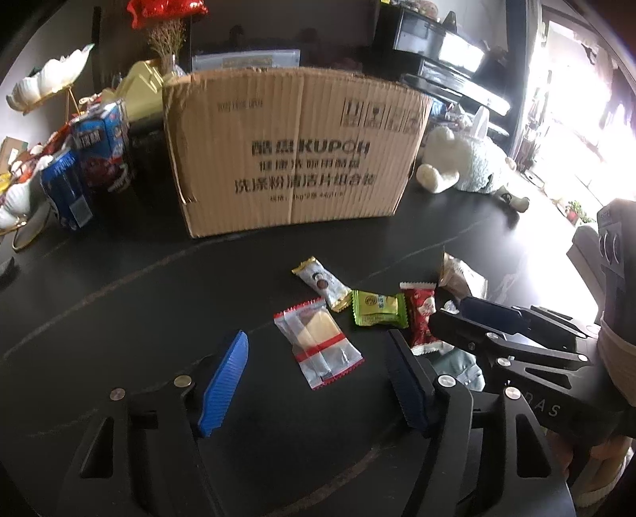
distance camera to the point at (374, 75) = 1287 mm
Euclidean the point at (352, 181)–the point at (452, 160) = 259 mm
camera-to-point at (352, 181) distance = 222 mm
the point at (471, 195) depth value = 380 mm
